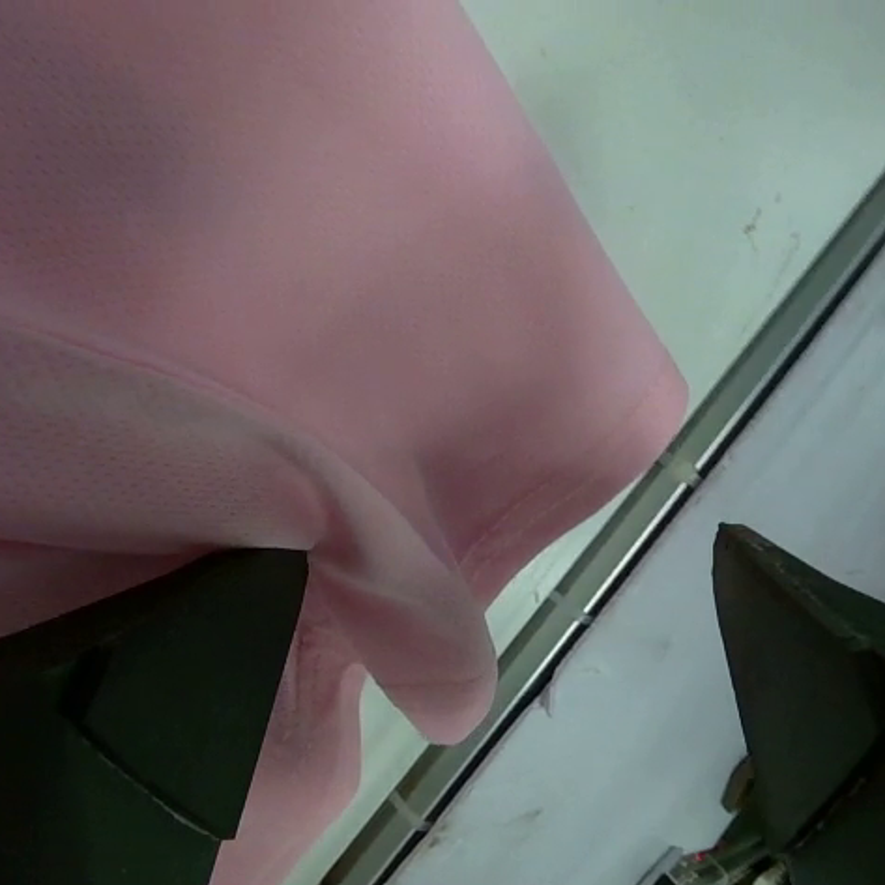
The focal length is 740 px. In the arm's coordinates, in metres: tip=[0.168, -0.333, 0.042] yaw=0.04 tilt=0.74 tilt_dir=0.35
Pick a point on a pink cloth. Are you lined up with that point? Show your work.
Pink cloth: pixel (285, 290)
Where the gripper would land if lowered straight down: (433, 478)
Error right in the image ≈ -0.023 m
Error up in the image ≈ 0.052 m
Image right, in the arm's axes = (cos(yaw), sin(yaw)) = (cos(0.04), sin(0.04)) = (0.999, 0.040)
Image up, in the arm's axes = (-sin(yaw), cos(yaw)) = (-0.040, 0.999)
Move = error right · image right + error up · image up = -0.023 · (0.999, 0.040) + 0.052 · (-0.040, 0.999) = (-0.025, 0.051) m
New position = tip + move = (0.168, -0.333) + (-0.025, 0.051) = (0.143, -0.282) m
Distance to move = √((-0.025)² + 0.051²) = 0.057 m
Lined up (within 0.02 m)? 0.057 ≥ 0.02, so no
